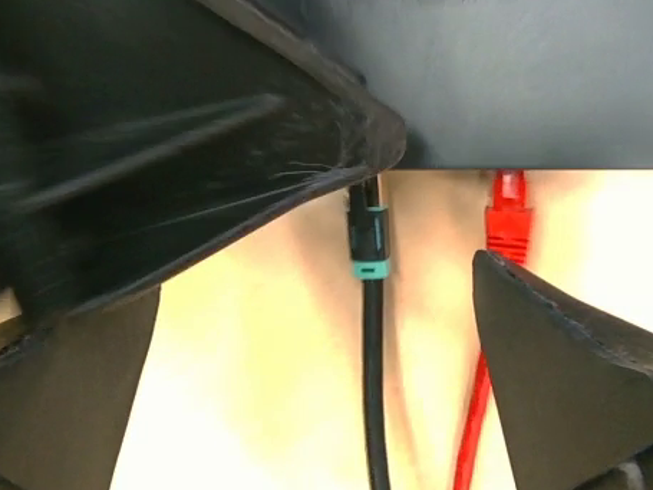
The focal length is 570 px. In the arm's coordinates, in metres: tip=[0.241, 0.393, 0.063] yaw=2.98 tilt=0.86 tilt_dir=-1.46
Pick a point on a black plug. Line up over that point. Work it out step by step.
Black plug: at (368, 242)
Going straight down, the gripper lands at: (343, 254)
Gap right in the image ≈ 0.008 m
Gap up in the image ≈ 0.004 m
Image right, in the arm's axes = (cos(yaw), sin(yaw)) = (cos(2.98), sin(2.98)) = (-0.987, 0.161)
Image up, in the arm's axes = (-sin(yaw), cos(yaw)) = (-0.161, -0.987)
Move = gap right · image right + gap up · image up = 0.008 · (-0.987, 0.161) + 0.004 · (-0.161, -0.987) = (-0.009, -0.003) m
Goal = tip + move = (0.241, 0.393) + (-0.009, -0.003) = (0.232, 0.390) m
Length of the move = √((-0.009)² + (-0.003)²) = 0.009 m
Already lined up (within 0.02 m)? 0.009 < 0.02, so yes
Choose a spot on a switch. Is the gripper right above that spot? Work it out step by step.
Switch: at (475, 6)
Going straight down, the gripper lands at: (343, 254)
Gap right in the image ≈ 0.041 m
Gap up in the image ≈ 0.066 m
Image right, in the arm's axes = (cos(yaw), sin(yaw)) = (cos(2.98), sin(2.98)) = (-0.987, 0.161)
Image up, in the arm's axes = (-sin(yaw), cos(yaw)) = (-0.161, -0.987)
Move = gap right · image right + gap up · image up = 0.041 · (-0.987, 0.161) + 0.066 · (-0.161, -0.987) = (-0.051, -0.059) m
Goal = tip + move = (0.241, 0.393) + (-0.051, -0.059) = (0.190, 0.334) m
Length of the move = √((-0.051)² + (-0.059)²) = 0.078 m
Lined up (within 0.02 m)? 0.078 ≥ 0.02, so no
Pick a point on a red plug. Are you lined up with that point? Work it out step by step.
Red plug: at (507, 217)
Going straight down, the gripper lands at: (343, 254)
Gap right in the image ≈ 0.048 m
Gap up in the image ≈ 0.012 m
Image right, in the arm's axes = (cos(yaw), sin(yaw)) = (cos(2.98), sin(2.98)) = (-0.987, 0.161)
Image up, in the arm's axes = (-sin(yaw), cos(yaw)) = (-0.161, -0.987)
Move = gap right · image right + gap up · image up = 0.048 · (-0.987, 0.161) + 0.012 · (-0.161, -0.987) = (-0.049, -0.004) m
Goal = tip + move = (0.241, 0.393) + (-0.049, -0.004) = (0.192, 0.389) m
Length of the move = √((-0.049)² + (-0.004)²) = 0.049 m
Lined up (within 0.02 m)? 0.049 ≥ 0.02, so no
